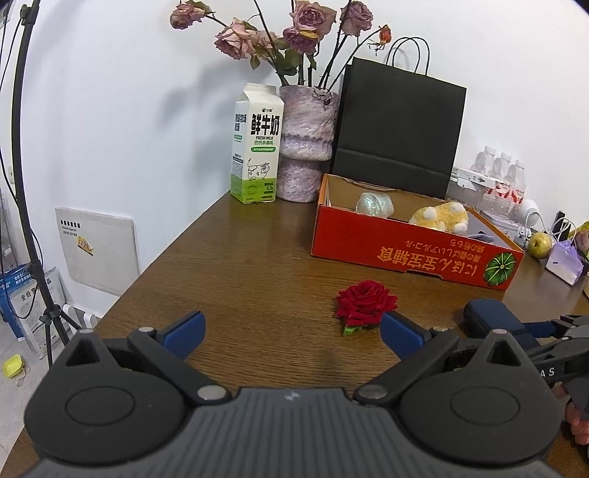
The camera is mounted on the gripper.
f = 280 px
depth from camera for the surface at 258,236
Options: 40.2 centimeters | 87.5 centimeters | 190.3 centimeters
40.2 centimeters
From where the camera sits, does the surface at 425,99 lie nearer than the surface at 207,305?
Options: Yes | No
No
Checking: how far is the surface at 214,110 from my camera right now?
Options: 5.9 centimeters | 60.9 centimeters | 12.9 centimeters | 28.1 centimeters
60.9 centimeters
Estimate how far from the lens the surface at 420,254 is.
Options: 55.1 centimeters | 33.6 centimeters
33.6 centimeters
checking depth order, the surface at 150,47 or the surface at 423,106 nearer the camera?
Options: the surface at 150,47 | the surface at 423,106
the surface at 423,106
Give an estimate of the distance between the surface at 258,236 and the surface at 214,110.
Options: 21.7 centimeters | 41.1 centimeters
41.1 centimeters
